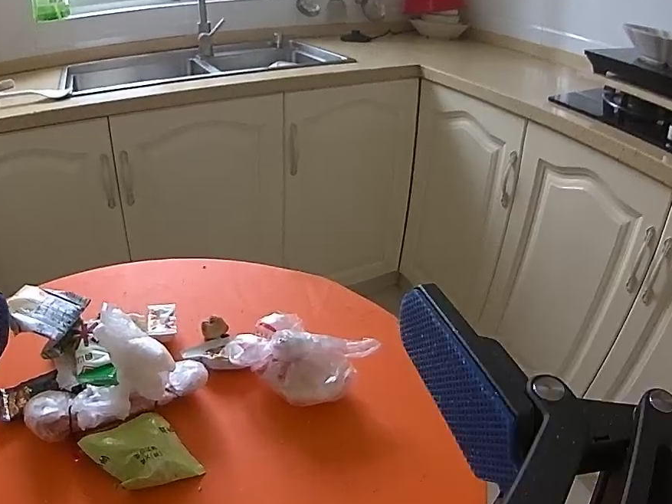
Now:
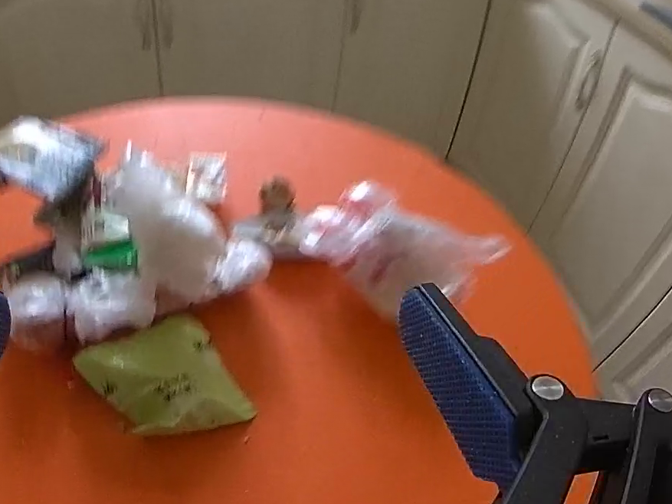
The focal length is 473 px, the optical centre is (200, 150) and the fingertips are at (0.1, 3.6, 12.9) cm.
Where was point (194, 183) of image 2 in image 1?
[152, 325]
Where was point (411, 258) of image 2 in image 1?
[303, 361]
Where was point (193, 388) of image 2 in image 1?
[159, 454]
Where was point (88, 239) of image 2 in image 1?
[81, 365]
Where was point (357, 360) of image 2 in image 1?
[276, 432]
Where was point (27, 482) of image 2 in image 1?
out of view
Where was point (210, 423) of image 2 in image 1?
[173, 477]
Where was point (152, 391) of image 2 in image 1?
[132, 458]
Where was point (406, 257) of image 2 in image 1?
[300, 361]
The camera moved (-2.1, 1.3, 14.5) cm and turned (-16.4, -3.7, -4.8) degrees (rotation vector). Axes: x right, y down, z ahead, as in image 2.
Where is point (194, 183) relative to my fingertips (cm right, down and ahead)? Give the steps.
Same point in image 1: (152, 325)
Lens distortion: too large to triangulate
Depth by eye ~ 35.7 cm
Right of the camera = (x - centre x) * depth / focal length = (194 - 200) * 35.7 / 473 = -0.5 cm
Down from the camera = (y - centre y) * depth / focal length = (183 - 150) * 35.7 / 473 = 2.5 cm
From the fingertips = (right, down, depth) - fingertips = (-0.5, 2.5, 35.7) - (0.1, 3.6, 12.9) = (-0.6, -1.1, 22.8) cm
Between the fingers? no
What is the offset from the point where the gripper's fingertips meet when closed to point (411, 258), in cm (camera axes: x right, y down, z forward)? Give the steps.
Same point in image 1: (303, 361)
Lens distortion: too large to triangulate
Depth by eye ~ 24.8 cm
Right of the camera ~ 12.1 cm
Down from the camera ~ 6.2 cm
From the fingertips = (right, down, depth) - fingertips = (12.1, 6.2, 24.8) - (0.1, 3.6, 12.9) = (12.0, 2.6, 11.9) cm
Between the fingers? no
